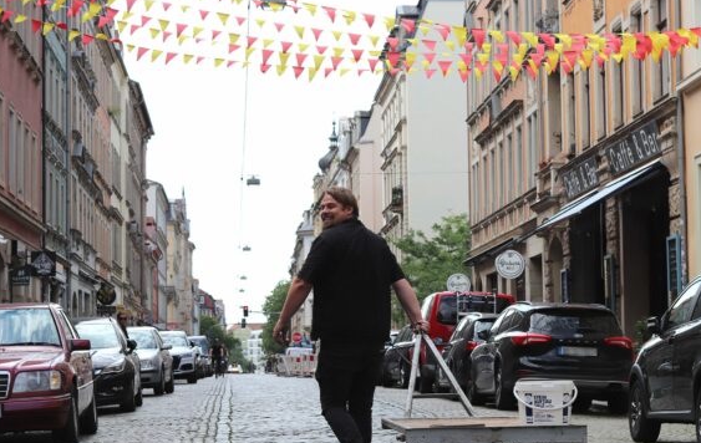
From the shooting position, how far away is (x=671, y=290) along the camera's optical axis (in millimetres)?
30072

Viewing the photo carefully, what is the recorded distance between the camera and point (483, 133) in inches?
2093

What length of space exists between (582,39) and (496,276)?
124 feet

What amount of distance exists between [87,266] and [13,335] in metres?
43.6

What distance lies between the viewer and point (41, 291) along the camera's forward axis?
4615 centimetres

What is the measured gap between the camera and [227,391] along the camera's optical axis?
35437mm

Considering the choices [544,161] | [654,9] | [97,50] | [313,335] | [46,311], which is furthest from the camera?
[97,50]

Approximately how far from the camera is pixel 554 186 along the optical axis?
133 ft

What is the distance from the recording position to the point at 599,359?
22050 millimetres

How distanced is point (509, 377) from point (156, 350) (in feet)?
39.3

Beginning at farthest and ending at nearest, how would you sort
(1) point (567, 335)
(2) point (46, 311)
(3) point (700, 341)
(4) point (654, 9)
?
(4) point (654, 9) > (1) point (567, 335) > (2) point (46, 311) > (3) point (700, 341)

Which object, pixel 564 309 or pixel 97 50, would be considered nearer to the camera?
pixel 564 309

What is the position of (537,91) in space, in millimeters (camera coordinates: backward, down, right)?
(-43144, -3478, 4992)

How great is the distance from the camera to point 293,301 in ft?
33.3

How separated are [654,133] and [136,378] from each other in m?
11.5

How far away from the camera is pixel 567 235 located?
39.6 meters

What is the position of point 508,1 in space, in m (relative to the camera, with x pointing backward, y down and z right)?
(-48.81, -6.65, 4.78)

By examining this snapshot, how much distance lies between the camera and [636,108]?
32833 millimetres

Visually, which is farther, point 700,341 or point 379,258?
point 700,341

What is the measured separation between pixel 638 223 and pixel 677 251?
15.2 feet

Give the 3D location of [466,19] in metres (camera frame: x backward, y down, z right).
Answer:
(-57.65, -7.23, 4.14)

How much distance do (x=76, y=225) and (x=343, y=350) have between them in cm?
4760
